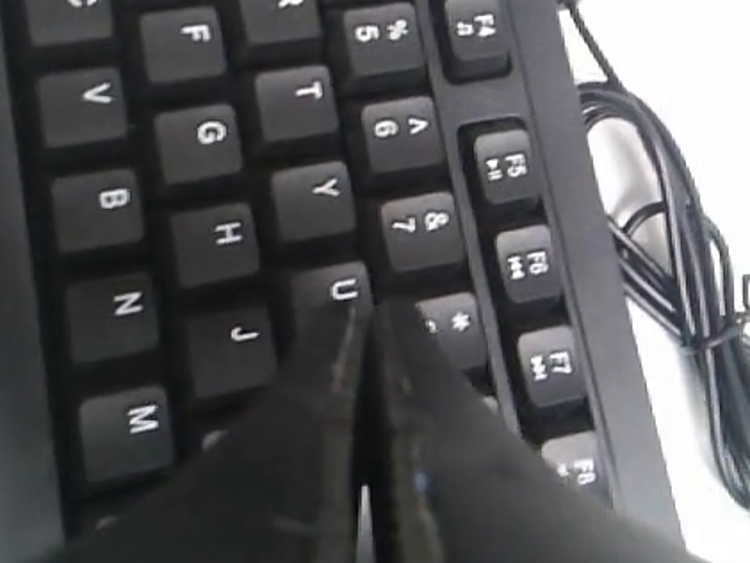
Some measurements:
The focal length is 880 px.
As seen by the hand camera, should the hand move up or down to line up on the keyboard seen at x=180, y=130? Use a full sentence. Aiming the end effector at the keyboard seen at x=180, y=130 requires, in the camera image, a move up.
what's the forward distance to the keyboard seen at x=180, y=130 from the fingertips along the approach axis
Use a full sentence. The along-axis distance from the fingertips to the keyboard seen at x=180, y=130 works out to 5.1 cm.
